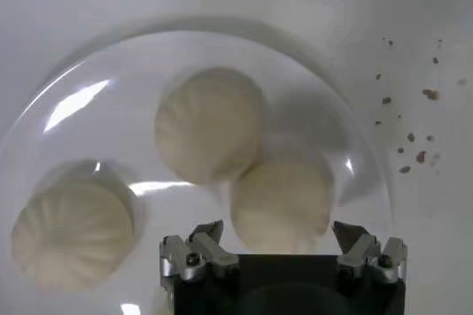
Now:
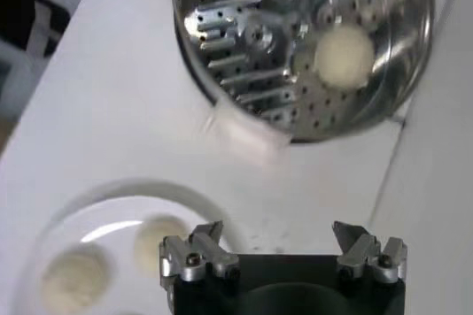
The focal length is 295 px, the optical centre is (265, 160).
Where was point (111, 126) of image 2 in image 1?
out of view
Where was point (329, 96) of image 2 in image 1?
out of view
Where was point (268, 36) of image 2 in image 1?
out of view
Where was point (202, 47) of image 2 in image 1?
out of view
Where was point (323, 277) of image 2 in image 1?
on the gripper
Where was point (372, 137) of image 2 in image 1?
out of view
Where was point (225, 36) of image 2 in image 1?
out of view
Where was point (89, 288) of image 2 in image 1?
[104, 234]
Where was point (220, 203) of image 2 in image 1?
[295, 28]
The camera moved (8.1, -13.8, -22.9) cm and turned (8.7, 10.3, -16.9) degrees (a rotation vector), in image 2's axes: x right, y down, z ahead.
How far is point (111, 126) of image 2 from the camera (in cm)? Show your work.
Match in image 1: out of view, so can't triangulate
Estimated depth ≈ 45.2 cm
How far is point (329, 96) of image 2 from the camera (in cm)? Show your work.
Match in image 1: out of view, so can't triangulate
Estimated depth ≈ 38.2 cm
